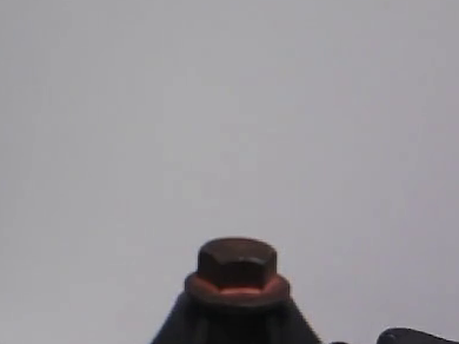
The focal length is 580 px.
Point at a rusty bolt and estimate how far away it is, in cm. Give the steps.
Pixel: (237, 269)
Edges: (194, 272), (275, 272)
Size in the image = 275 - 194 = 81 px
Actual size ~ 1.5 cm
Distance from the camera = focal length * actual size / size in the image = 580 * 1.5 / 81 = 10.7 cm
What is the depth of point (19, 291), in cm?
69.3
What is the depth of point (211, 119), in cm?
57.3
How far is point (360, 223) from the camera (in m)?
0.54
